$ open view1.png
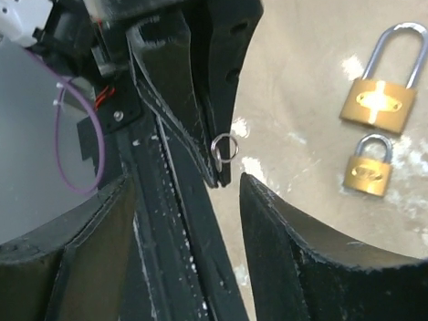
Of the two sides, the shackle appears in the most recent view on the right.
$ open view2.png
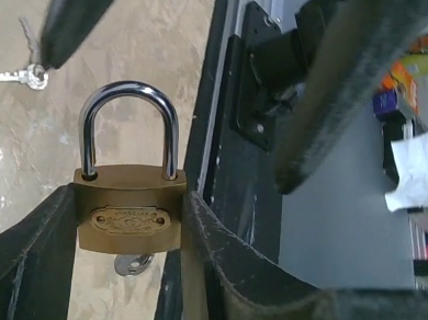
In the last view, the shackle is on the left.
